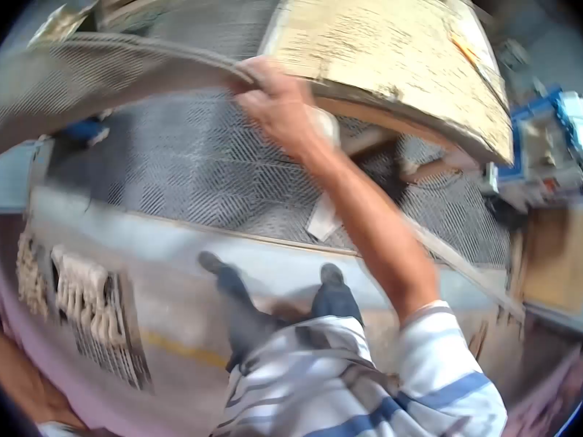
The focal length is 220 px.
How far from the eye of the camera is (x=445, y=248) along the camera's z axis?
1.179 meters

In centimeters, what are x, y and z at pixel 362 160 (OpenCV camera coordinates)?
(41.1, -34.2, 123.1)

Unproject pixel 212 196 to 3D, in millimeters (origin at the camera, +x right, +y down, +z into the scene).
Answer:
(-454, -128, 1223)

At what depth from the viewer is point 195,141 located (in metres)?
1.226

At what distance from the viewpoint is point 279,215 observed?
48.44 inches

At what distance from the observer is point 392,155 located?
120.8 centimetres

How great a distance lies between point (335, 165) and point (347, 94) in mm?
348

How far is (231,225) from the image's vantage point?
4.052ft

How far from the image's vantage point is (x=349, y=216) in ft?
0.793

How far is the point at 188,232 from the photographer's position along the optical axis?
120.8cm

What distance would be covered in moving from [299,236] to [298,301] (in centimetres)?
41.7

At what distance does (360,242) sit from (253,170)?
1.057 m

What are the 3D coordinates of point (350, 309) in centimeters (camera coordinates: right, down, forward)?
(17.4, 26.9, 60.4)

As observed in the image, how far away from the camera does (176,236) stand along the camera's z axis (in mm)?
1194

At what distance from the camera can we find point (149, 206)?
48.45 inches
